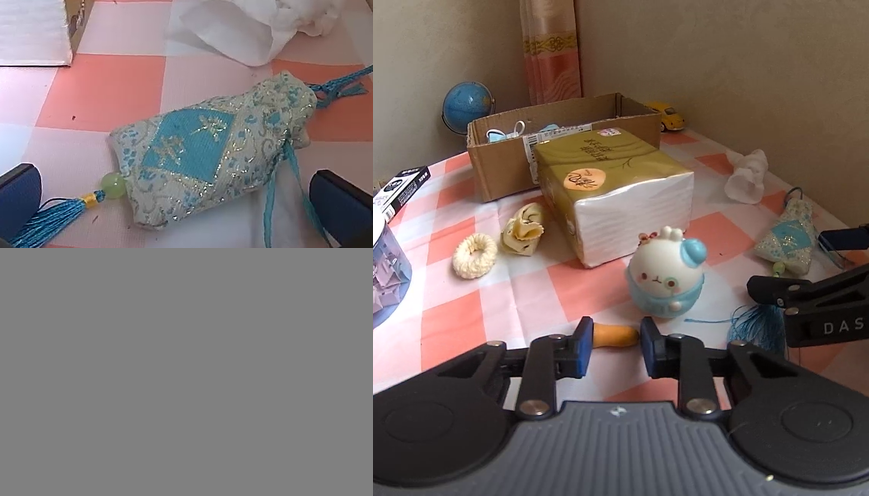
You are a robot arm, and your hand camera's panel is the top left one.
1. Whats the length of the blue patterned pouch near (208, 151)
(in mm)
73mm
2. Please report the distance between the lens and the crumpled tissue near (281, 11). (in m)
0.209m
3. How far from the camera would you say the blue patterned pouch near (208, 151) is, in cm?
14.2cm
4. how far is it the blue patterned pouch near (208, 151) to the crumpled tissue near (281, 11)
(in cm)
9.9cm
